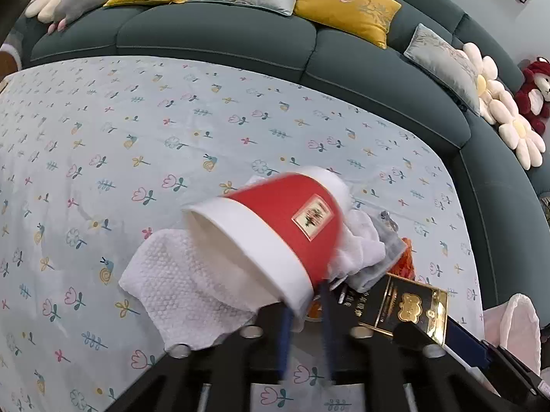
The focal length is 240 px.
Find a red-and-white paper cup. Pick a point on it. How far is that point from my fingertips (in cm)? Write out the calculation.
Where the fingertips would meet: pixel (305, 286), depth ≈ 13.1 cm
Red-and-white paper cup: pixel (267, 239), depth ≈ 10.4 cm
Forward = object depth - fingertip depth = 10.4 - 13.1 = -2.7 cm
Right of the fingertips ≈ -1.7 cm
Down from the fingertips ≈ -2.8 cm
Straight-line distance = √(forward² + right² + down²) = √((-2.7)² + (-1.7)² + (-2.8)²) = 4.2 cm
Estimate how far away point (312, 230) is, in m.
0.12
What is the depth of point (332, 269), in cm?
14.5
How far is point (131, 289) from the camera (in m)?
0.13
